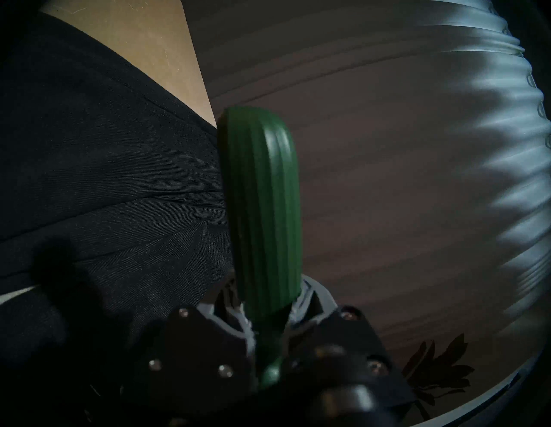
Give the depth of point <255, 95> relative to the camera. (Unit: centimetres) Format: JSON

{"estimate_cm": 103.0}

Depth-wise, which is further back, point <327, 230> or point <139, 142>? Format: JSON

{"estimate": "point <327, 230>"}

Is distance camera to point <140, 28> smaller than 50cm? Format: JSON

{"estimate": true}

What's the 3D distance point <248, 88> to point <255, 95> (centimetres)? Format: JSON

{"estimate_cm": 5.1}

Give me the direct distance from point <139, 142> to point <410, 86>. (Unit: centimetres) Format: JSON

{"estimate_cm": 124.4}

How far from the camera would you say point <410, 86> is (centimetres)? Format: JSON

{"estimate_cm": 92.9}

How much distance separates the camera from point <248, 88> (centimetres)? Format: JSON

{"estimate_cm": 102.7}

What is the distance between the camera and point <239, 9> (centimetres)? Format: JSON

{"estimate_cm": 95.2}

